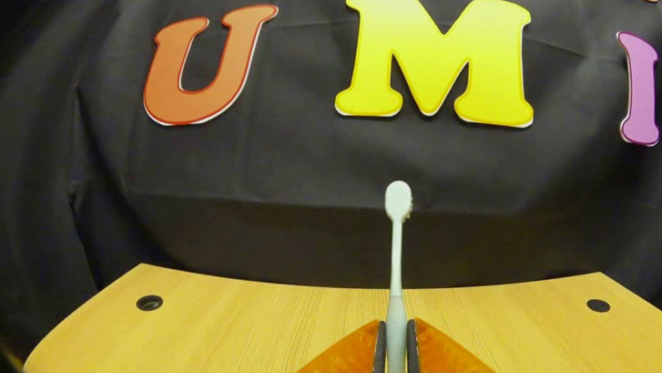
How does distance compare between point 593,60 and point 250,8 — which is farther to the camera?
point 250,8

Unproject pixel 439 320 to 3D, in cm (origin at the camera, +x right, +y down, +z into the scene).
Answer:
(15.5, 23.1, 37.5)

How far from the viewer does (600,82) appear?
0.343 meters

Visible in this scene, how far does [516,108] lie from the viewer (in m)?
0.396

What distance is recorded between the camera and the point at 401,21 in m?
0.426

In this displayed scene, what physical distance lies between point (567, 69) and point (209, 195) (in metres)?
0.707

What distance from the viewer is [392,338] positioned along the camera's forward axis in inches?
4.97

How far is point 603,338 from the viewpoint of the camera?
23.0 centimetres

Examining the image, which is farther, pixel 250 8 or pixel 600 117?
pixel 250 8

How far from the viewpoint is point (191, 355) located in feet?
0.984

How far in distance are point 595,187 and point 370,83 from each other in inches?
18.82

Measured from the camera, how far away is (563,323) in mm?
299

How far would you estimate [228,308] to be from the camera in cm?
42.8

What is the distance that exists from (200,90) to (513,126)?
56.6cm

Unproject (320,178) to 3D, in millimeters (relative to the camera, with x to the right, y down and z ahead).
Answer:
(-17, -15, 470)

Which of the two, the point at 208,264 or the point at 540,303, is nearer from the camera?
the point at 540,303

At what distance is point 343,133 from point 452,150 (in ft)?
0.578

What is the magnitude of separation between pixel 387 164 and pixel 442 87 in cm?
17.1

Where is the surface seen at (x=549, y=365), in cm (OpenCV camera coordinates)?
(26.1, 26.0, 22.2)

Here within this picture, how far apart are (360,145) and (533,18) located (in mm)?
447

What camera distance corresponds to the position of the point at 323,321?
1.303ft
